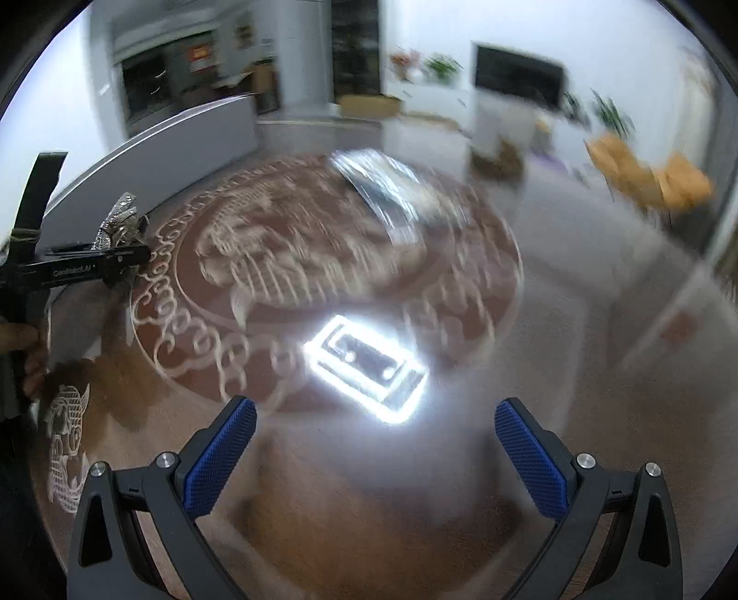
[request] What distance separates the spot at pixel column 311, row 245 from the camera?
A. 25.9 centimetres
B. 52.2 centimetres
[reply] A
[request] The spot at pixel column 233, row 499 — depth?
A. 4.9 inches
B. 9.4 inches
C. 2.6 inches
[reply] A
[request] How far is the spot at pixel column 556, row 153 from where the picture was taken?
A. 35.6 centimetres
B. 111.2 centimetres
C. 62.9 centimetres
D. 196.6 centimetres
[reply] D
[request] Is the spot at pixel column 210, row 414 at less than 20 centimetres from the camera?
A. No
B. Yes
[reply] B
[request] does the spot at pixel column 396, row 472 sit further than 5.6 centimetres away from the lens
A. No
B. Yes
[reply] B
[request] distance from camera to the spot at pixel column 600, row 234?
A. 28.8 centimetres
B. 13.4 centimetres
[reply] A
